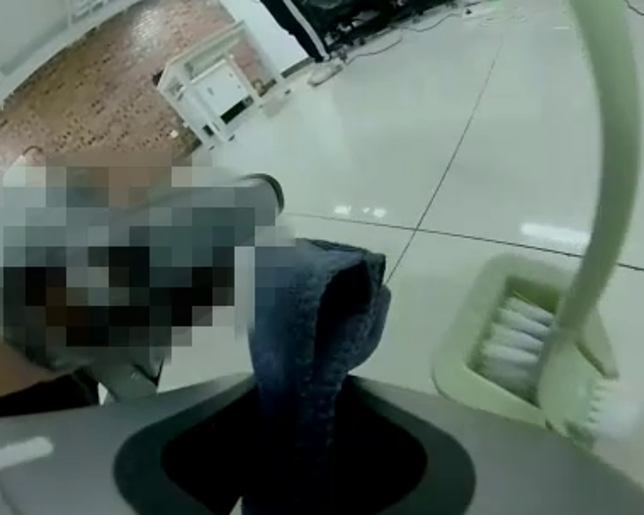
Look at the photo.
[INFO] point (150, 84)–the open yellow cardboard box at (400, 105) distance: not in the image
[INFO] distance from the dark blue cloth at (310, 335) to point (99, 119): 4.3 m
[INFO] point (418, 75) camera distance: 0.7 m
